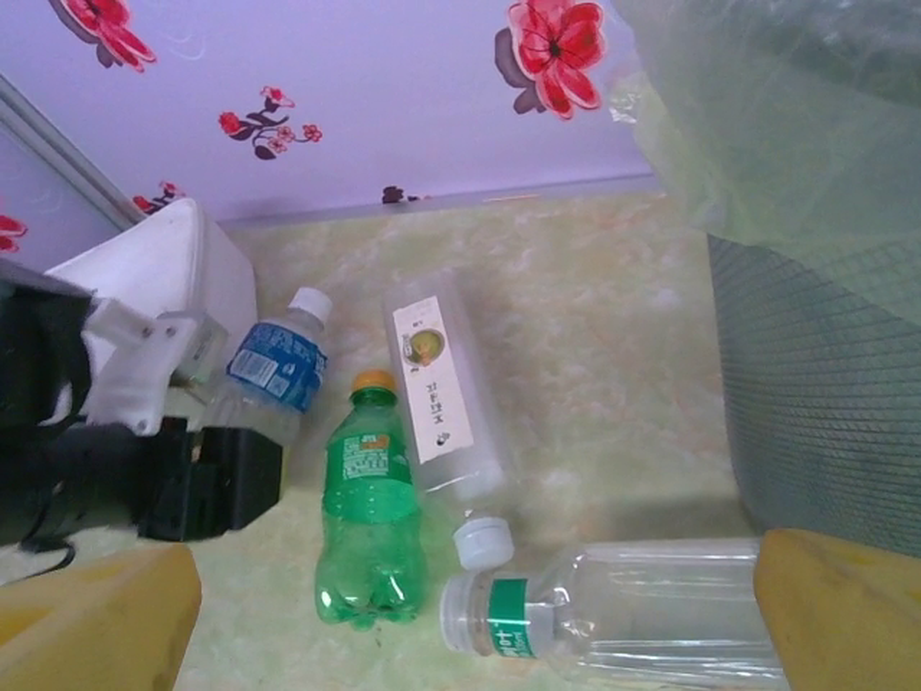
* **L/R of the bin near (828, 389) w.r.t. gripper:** Right
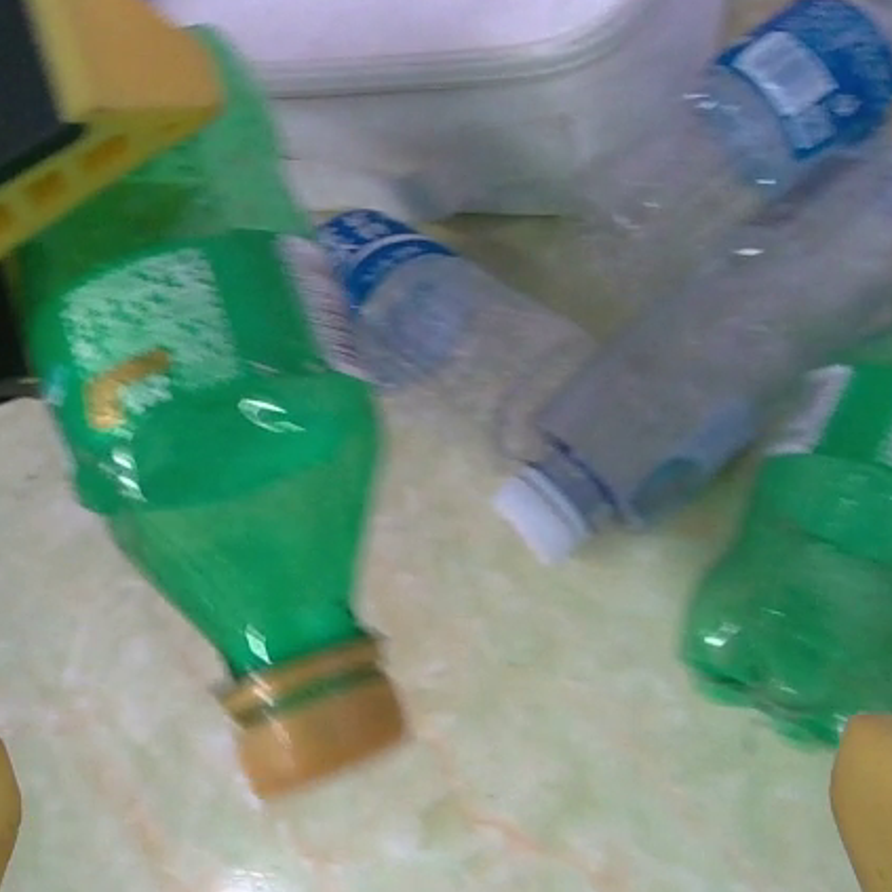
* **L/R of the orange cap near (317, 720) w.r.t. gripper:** Left
